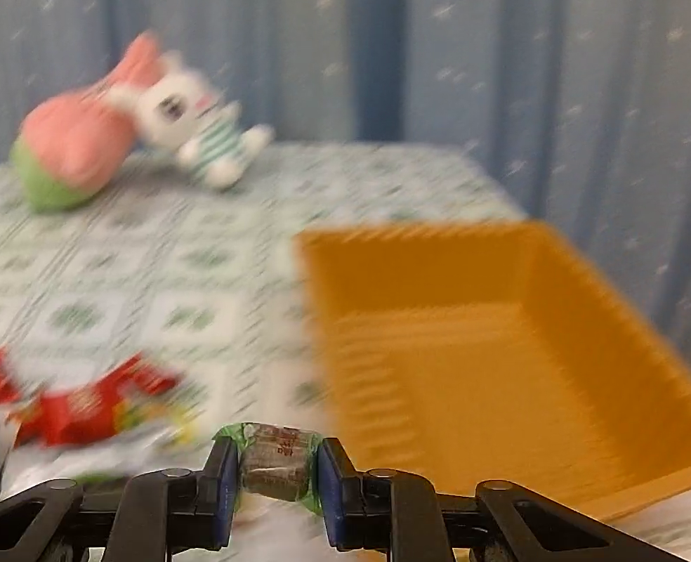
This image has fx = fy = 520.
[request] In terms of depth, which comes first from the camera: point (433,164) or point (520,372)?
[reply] Point (520,372), I think.
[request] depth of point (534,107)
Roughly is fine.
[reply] Around 83 centimeters.
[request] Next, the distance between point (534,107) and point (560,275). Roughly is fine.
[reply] Somewhere around 55 centimeters.
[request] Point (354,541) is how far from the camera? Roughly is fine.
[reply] I'd estimate 9 centimeters.
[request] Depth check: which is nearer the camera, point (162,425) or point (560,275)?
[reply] It looks like point (162,425) is nearer.
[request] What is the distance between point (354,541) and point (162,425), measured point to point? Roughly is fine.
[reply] About 24 centimeters apart.
